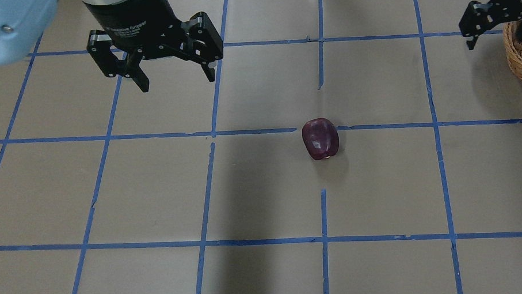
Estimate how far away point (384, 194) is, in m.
0.817
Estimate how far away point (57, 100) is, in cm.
95.1
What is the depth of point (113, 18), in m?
0.399
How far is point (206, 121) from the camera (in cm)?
90.8
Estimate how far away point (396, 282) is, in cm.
74.5
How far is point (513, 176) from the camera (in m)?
0.820
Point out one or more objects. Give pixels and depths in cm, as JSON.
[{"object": "dark red apple", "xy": [320, 136], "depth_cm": 80.2}]
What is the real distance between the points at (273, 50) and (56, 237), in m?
0.612
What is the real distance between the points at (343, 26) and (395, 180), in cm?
40.8
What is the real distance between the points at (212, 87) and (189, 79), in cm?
6.3
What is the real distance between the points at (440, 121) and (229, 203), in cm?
48.3
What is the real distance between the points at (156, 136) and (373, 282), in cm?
55.5
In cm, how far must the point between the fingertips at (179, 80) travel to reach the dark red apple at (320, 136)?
32.7
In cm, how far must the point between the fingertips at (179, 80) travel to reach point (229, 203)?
34.9
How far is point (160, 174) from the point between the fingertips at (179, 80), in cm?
37.5
